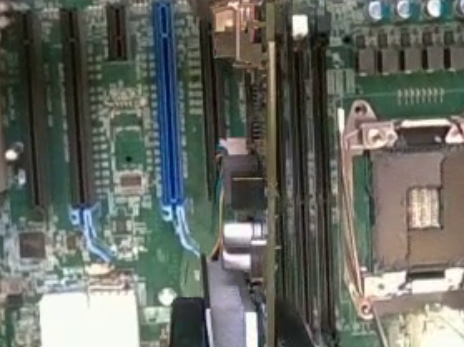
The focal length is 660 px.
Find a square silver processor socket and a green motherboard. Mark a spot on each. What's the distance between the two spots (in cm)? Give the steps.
Square silver processor socket: at (421, 208), depth ≈ 30.2 cm
Green motherboard: at (453, 45), depth ≈ 29.8 cm
Gap across the image ≈ 7.6 cm
Depth gap = 30.2 - 29.8 = 0.4 cm
Distance = sqrt(gap across the image^2 + depth gap^2) = sqrt(7.6^2 + 0.4^2) = 7.6 cm
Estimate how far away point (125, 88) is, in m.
0.299
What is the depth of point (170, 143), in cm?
29.2
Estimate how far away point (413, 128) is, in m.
0.299
